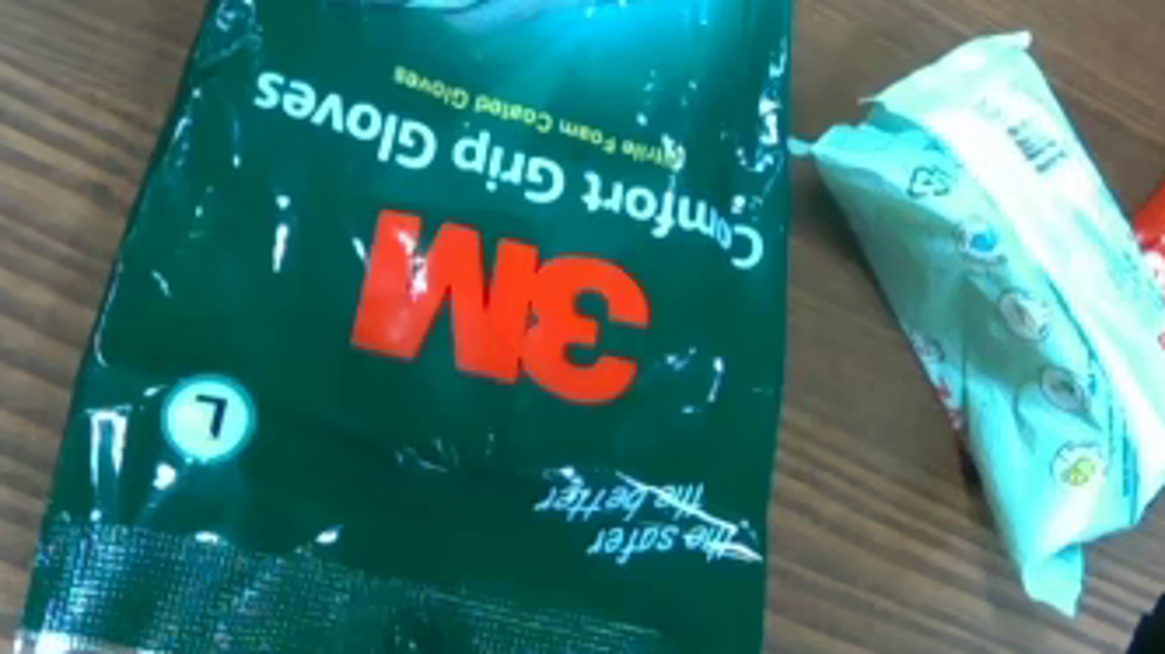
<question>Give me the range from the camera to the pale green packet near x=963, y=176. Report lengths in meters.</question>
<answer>0.253 m</answer>
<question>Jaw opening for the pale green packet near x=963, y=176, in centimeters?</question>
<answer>5.3 cm</answer>
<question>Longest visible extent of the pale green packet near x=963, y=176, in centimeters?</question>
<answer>11.2 cm</answer>
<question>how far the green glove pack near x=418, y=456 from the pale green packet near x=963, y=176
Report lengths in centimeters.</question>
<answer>13.6 cm</answer>
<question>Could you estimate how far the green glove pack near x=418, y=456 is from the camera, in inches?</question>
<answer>8.4 in</answer>
